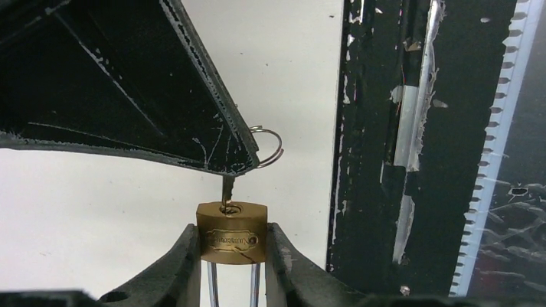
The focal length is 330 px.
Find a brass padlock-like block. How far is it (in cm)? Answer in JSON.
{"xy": [233, 227], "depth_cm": 13.6}
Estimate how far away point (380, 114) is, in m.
0.288
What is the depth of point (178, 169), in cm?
38.9
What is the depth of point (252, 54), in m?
0.313
